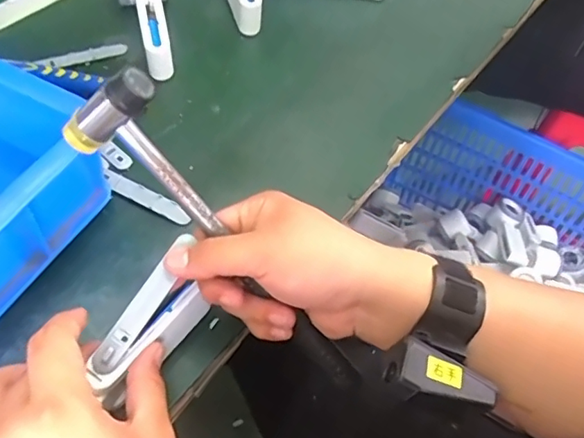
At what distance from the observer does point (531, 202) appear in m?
1.083

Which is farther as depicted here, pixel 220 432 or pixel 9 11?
pixel 220 432

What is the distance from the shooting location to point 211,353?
381 millimetres

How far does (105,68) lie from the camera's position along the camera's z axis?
535 mm

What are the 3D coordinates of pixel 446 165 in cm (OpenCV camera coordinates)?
(33.0, -11.3, 115.9)

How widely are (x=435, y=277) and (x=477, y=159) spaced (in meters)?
0.823

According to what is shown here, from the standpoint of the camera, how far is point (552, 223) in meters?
1.104

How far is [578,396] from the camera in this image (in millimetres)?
333

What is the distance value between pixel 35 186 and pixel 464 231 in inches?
34.27

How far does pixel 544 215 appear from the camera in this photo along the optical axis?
1.101m

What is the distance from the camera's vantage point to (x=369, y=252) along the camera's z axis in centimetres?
33.0

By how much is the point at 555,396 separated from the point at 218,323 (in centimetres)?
22.6

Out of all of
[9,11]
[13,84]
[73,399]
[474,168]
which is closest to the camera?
[73,399]

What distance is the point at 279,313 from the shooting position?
0.333m

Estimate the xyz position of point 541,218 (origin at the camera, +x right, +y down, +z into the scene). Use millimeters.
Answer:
(510, -1, 1110)

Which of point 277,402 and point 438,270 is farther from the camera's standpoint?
point 277,402

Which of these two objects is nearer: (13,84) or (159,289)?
(159,289)

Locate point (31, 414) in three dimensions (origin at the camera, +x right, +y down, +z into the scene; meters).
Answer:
(-0.114, 0.086, 0.238)

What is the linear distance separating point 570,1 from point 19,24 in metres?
0.815

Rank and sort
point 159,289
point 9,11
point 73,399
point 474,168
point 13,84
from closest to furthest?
point 73,399
point 159,289
point 13,84
point 9,11
point 474,168

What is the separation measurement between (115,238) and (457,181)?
90.0 cm

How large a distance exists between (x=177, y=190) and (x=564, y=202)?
36.59 inches

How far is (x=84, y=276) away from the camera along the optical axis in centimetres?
41.0
